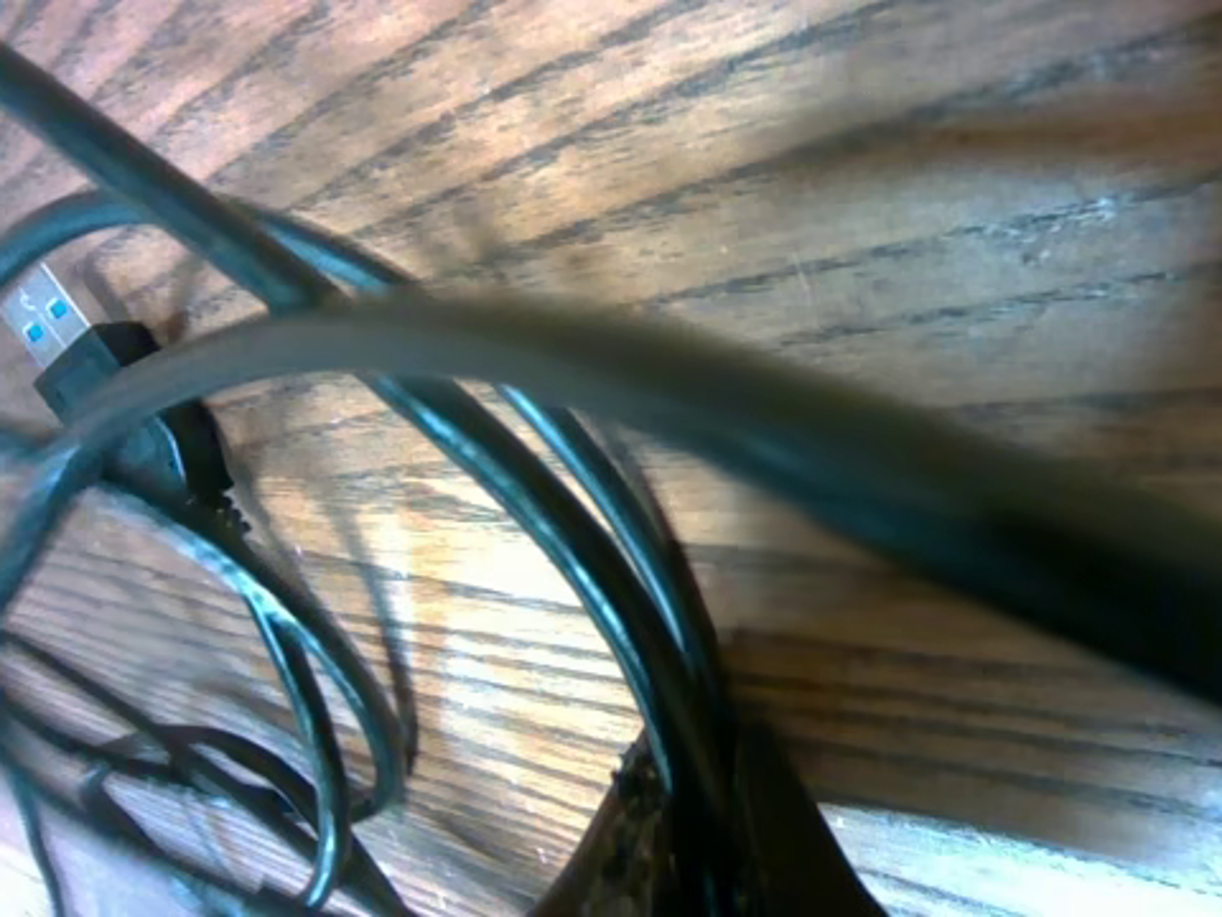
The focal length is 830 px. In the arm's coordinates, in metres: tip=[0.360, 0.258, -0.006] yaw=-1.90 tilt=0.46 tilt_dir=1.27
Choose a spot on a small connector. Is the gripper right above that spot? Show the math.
Small connector: pixel (169, 454)
Spot straight below the gripper: (740, 742)
Offset right in the image: about -0.090 m
Offset up in the image: about 0.021 m
Image right, in the arm's axes = (cos(yaw), sin(yaw)) = (cos(-1.90), sin(-1.90)) = (-0.323, -0.946)
Image up, in the arm's axes = (-sin(yaw), cos(yaw)) = (0.946, -0.323)
Move = offset right * image right + offset up * image up = -0.090 * (-0.323, -0.946) + 0.021 * (0.946, -0.323) = (0.049, 0.078) m
Target = tip + move = (0.360, 0.258) + (0.049, 0.078) = (0.409, 0.336) m
Length of the move = sqrt(0.049^2 + 0.078^2) = 0.092 m
Lined up (within 0.02 m)? 0.092 >= 0.02, so no
